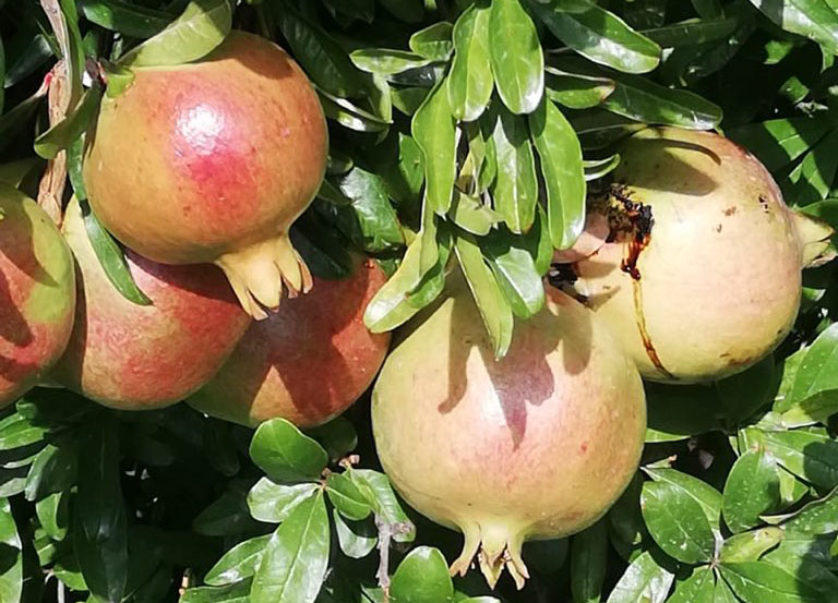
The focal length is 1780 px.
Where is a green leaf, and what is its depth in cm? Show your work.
Location: (100, 510)
Edge pixels: (96, 414), (105, 600)
Apparent size = √((105 − 96)² + (600 − 414)²) = 186 px
Physical size ≈ 7.1 cm
Distance from the camera = focal length × physical size ÷ apparent size = 1780 × 7.1 ÷ 186 = 67.9 cm
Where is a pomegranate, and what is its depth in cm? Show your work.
Location: (510, 425)
Edge pixels: (372, 425), (645, 425)
Apparent size = 645 − 372 = 273 px
Physical size ≈ 8.6 cm
Distance from the camera = focal length × physical size ÷ apparent size = 1780 × 8.6 ÷ 273 = 56.1 cm
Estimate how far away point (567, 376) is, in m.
0.559
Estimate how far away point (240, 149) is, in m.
0.493
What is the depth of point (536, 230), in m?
0.537
